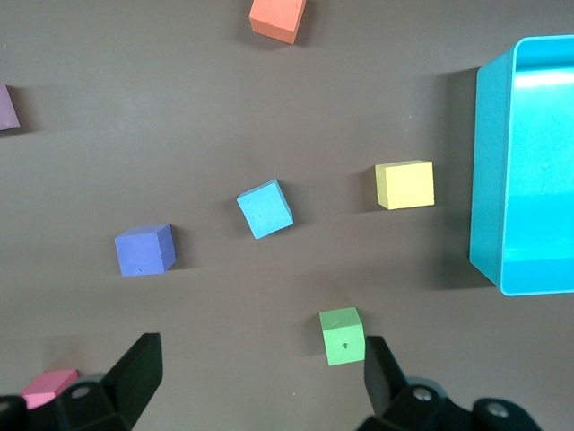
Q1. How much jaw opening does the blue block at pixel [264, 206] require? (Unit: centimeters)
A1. Around 6.0 centimeters, I'd say.

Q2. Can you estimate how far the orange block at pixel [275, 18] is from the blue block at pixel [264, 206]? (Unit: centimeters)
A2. They're about 23.9 centimeters apart.

